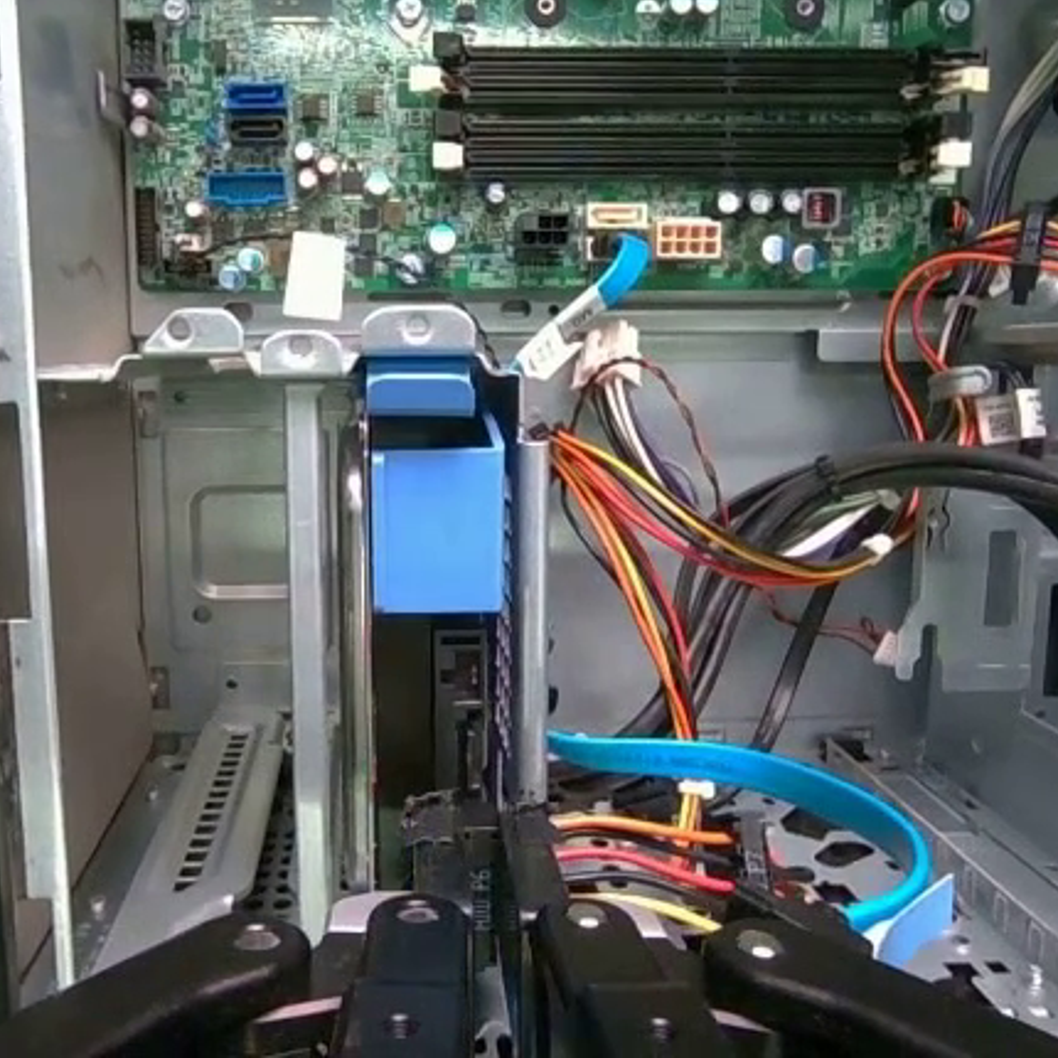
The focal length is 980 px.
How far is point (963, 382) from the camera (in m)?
0.270
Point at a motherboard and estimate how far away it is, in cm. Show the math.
Position in the image: (481, 79)
Edges: (124, 86), (982, 86)
Apparent size = 982 - 124 = 858 px
Physical size ≈ 24.4 cm
Depth = focal length * physical size / apparent size = 980 * 24.4 / 858 = 27.9 cm
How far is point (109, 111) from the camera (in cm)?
27.1
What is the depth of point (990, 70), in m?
0.297
